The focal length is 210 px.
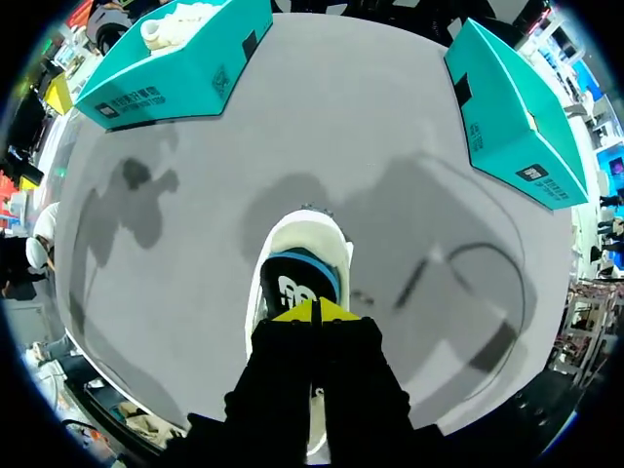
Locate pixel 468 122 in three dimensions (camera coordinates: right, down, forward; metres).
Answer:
(0.258, -0.174, 0.249)

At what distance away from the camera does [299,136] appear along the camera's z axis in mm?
255

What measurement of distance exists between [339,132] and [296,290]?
211 mm

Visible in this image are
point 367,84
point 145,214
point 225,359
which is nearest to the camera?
point 225,359

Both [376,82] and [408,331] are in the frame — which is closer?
[408,331]

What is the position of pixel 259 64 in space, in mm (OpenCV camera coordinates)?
(-99, -278, 271)

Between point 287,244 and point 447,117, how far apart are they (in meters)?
0.335

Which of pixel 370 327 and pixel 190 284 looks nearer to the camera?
pixel 370 327

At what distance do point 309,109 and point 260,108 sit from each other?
71 millimetres

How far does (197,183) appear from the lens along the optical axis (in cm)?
24.6

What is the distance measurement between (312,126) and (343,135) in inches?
1.71

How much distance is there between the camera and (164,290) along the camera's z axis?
22.8 cm

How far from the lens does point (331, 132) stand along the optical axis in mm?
256

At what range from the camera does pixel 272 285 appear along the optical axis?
0.141 meters

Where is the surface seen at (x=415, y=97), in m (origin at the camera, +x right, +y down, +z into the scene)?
(0.165, -0.212, 0.267)

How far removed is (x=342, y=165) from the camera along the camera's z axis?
0.251 meters

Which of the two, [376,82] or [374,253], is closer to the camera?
[374,253]

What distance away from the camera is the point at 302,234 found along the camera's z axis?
0.133 metres

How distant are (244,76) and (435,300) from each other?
45.3 centimetres

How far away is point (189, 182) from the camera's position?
24.6 centimetres

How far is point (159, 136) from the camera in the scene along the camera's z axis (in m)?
0.255

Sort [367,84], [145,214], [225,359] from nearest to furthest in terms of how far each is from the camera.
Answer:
[225,359] < [145,214] < [367,84]

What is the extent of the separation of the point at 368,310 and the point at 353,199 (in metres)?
0.137
